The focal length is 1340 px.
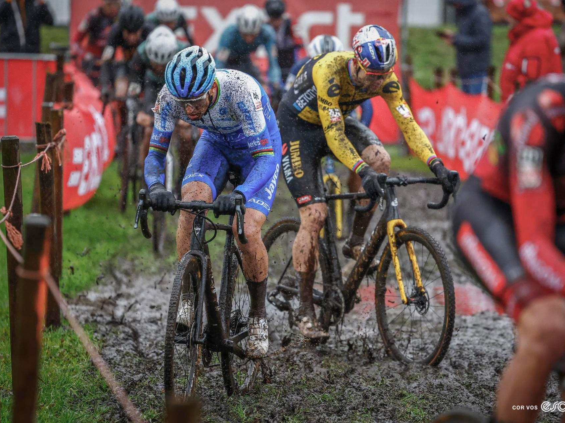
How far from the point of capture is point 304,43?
30.0 metres

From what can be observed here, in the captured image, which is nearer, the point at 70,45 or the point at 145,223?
the point at 145,223

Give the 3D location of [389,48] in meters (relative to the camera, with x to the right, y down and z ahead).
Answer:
(0.82, -1.25, 10.27)

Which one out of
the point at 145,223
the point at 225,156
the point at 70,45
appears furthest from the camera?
the point at 70,45

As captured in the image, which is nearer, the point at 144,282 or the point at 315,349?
the point at 315,349

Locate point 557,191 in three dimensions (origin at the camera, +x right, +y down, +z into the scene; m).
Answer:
(1.15, -0.08, 5.59)

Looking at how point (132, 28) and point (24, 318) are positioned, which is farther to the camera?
point (132, 28)

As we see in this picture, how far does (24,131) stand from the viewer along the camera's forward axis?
84.5ft

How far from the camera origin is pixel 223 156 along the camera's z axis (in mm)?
10043

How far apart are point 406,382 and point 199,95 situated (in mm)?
2637

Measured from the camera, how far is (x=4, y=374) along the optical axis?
357 inches

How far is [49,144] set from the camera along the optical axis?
422 inches

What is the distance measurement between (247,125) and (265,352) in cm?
160

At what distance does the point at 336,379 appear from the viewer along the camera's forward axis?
972 cm

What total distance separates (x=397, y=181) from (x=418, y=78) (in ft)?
98.1

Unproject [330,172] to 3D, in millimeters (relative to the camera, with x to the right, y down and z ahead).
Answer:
(569, -469, 15933)

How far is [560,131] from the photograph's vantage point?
5.09 meters

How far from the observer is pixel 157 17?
65.4 ft

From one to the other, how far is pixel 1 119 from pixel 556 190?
2132 cm

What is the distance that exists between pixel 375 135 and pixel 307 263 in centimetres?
154

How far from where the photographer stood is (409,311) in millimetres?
10866

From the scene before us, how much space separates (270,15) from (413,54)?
20.6 metres

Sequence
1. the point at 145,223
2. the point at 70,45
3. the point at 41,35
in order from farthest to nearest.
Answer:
the point at 41,35, the point at 70,45, the point at 145,223
